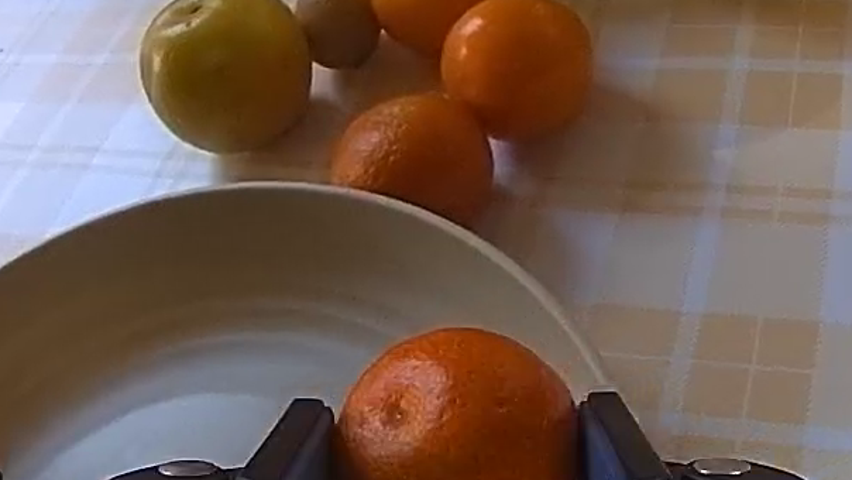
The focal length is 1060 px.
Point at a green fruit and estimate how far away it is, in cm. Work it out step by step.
Location: (224, 50)
Endpoints: (151, 105), (301, 30)
Apparent size = sqrt((301 - 151)^2 + (105 - 30)^2) = 168 px
Real size: about 4.4 cm
Distance = focal length * real size / apparent size = 1060 * 4.4 / 168 = 27.8 cm
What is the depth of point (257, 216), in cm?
23.7
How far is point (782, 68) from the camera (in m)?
0.261
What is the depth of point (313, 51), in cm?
29.3
